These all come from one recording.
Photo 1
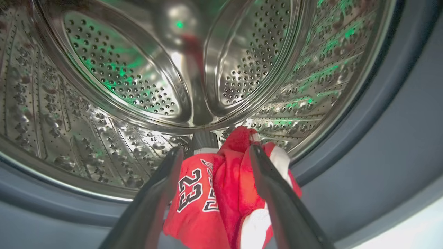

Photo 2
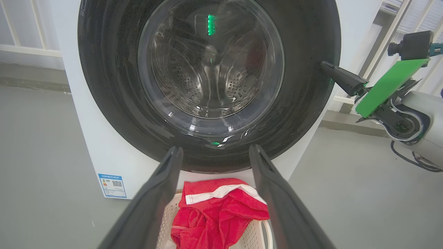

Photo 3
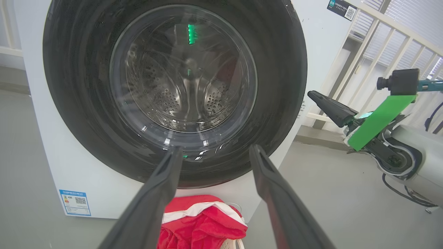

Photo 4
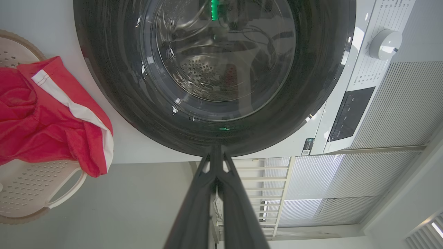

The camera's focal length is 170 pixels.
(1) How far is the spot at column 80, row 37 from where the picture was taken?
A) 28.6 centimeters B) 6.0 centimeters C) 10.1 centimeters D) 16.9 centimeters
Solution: A
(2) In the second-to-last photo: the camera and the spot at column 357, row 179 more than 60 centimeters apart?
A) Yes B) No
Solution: A
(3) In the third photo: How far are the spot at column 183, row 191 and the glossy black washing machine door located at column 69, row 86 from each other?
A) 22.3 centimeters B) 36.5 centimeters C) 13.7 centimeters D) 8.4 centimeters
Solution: B
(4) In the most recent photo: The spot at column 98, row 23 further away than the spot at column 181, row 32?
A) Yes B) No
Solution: B
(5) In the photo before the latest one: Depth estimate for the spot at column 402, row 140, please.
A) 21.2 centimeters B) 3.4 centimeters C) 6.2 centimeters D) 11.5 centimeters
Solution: A
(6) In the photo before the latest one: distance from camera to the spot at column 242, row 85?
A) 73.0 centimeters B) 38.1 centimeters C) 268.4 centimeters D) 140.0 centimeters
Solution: B
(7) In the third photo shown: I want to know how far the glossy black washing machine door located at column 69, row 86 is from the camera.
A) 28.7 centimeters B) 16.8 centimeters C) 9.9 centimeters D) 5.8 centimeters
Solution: A
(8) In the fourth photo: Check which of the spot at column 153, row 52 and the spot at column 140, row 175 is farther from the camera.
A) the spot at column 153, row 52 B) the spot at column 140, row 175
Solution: B
